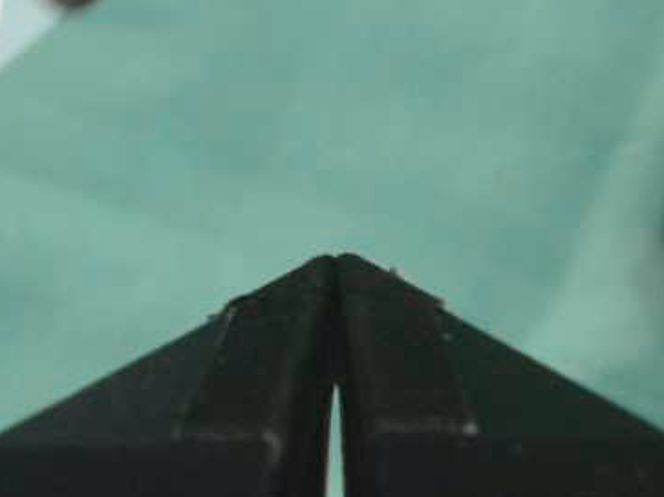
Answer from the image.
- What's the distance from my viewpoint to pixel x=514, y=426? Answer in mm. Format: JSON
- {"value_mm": 92}
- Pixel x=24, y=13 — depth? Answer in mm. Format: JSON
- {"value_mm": 283}
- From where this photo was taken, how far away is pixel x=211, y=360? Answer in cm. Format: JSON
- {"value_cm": 11.0}
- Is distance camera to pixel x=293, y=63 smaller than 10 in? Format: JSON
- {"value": false}
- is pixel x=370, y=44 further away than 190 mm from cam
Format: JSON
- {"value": true}
